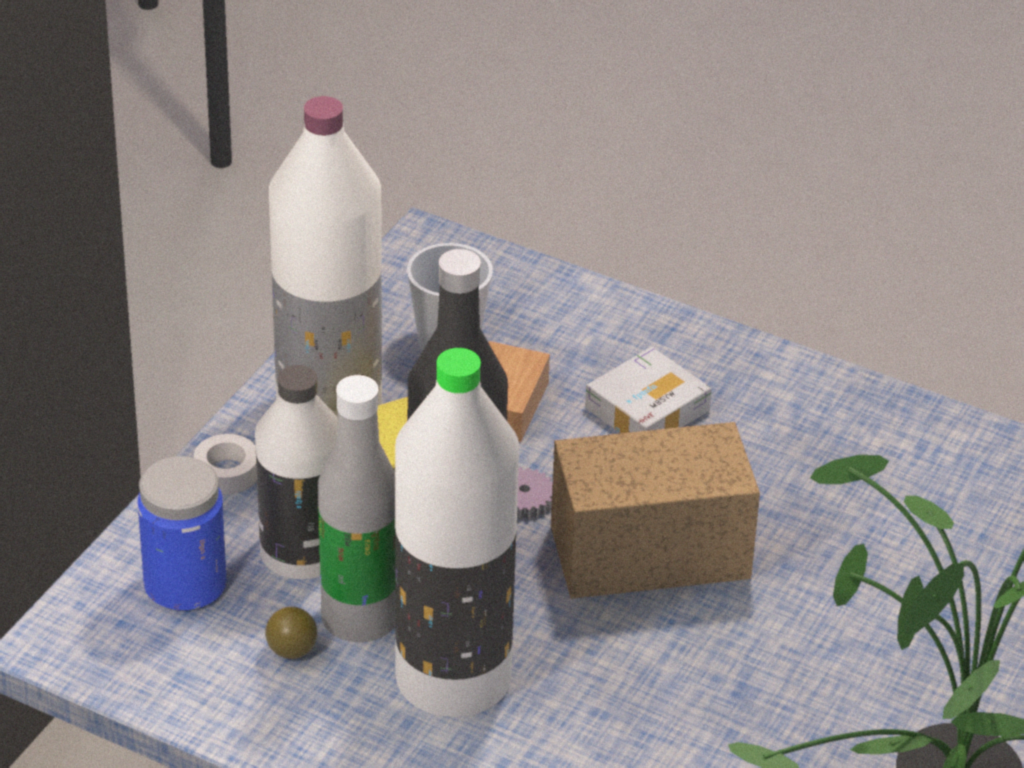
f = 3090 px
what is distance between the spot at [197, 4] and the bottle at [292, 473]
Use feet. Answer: 7
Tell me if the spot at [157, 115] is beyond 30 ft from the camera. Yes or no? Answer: No
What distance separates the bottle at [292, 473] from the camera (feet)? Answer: 8
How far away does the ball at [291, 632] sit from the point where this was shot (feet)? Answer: 8
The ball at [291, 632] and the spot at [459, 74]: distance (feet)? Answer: 6
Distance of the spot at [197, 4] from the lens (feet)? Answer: 14
